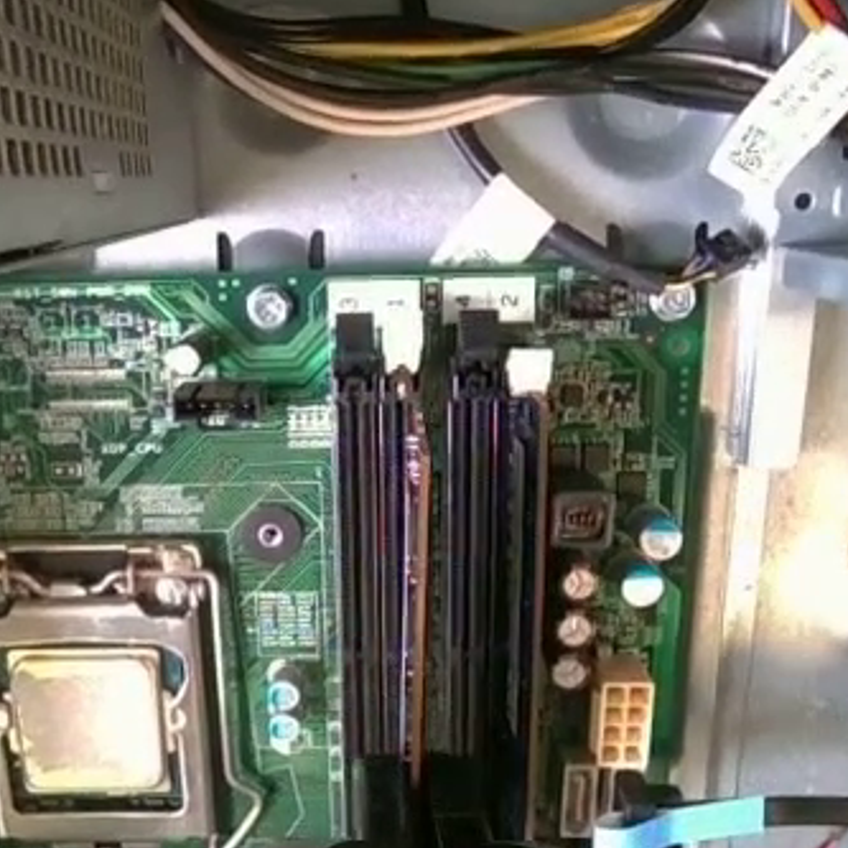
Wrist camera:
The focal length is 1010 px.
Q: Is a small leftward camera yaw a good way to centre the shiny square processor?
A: yes
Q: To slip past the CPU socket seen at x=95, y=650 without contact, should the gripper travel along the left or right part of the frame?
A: right
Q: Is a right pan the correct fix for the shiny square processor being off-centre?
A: no
